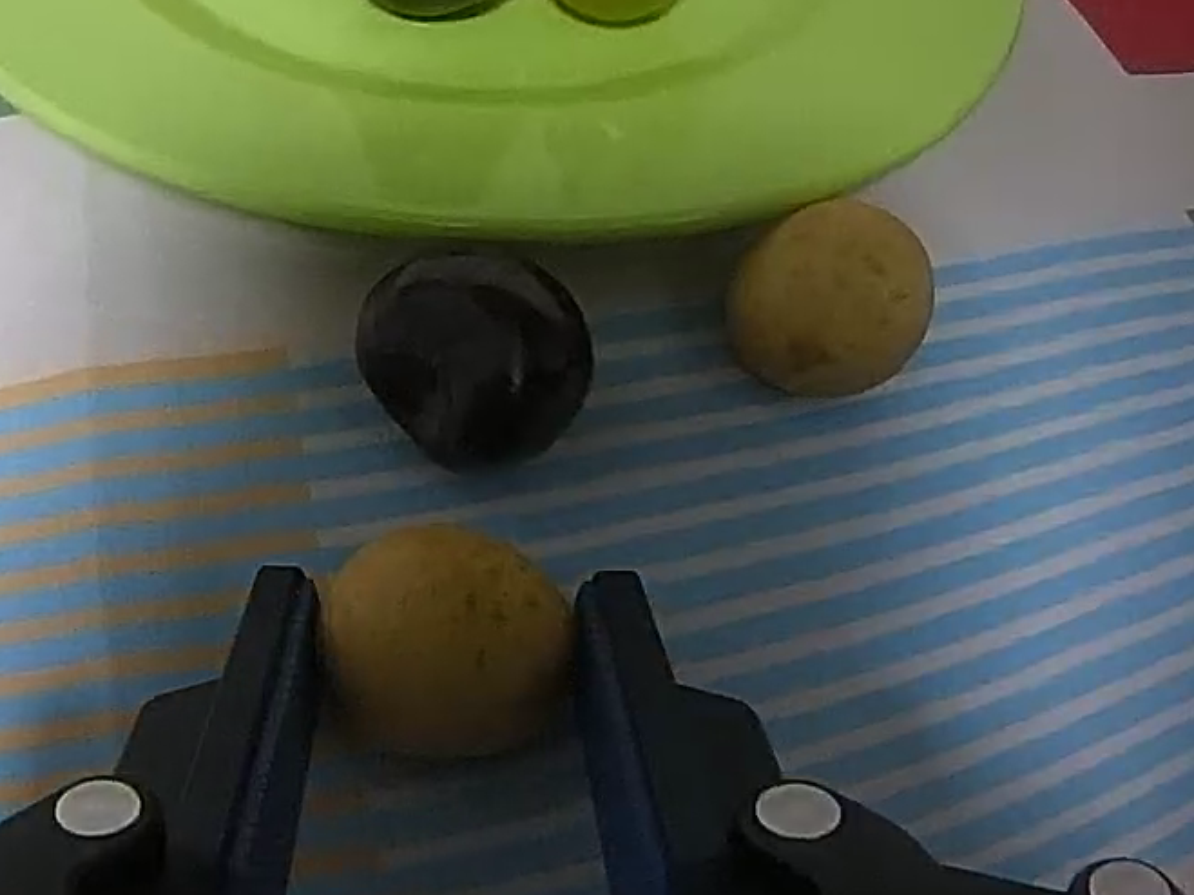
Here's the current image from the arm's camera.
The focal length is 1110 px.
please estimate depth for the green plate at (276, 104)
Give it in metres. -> 0.161 m
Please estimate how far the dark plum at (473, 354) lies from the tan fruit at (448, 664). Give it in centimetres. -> 3.9 cm
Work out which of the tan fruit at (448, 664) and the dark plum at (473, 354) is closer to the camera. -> the tan fruit
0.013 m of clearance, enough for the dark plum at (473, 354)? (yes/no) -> no
